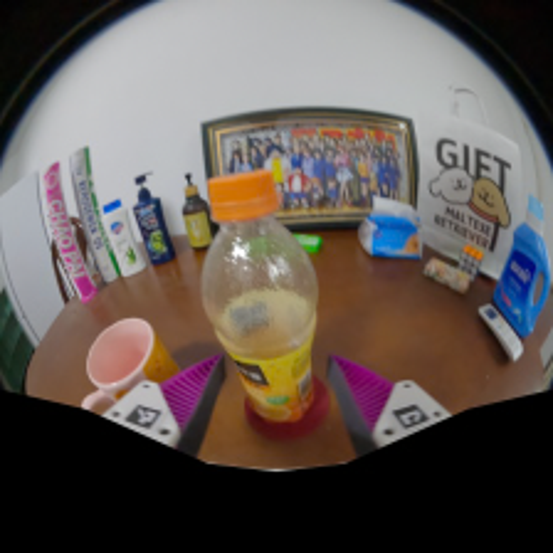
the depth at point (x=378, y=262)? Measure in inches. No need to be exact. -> About 17 inches
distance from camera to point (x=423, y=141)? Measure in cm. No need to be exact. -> About 35 centimetres
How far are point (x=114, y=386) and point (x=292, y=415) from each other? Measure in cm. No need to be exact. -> About 16 centimetres
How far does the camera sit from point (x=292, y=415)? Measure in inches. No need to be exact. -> About 7 inches
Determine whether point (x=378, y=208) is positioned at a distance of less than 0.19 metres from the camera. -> No
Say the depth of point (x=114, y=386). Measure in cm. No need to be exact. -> About 12 centimetres
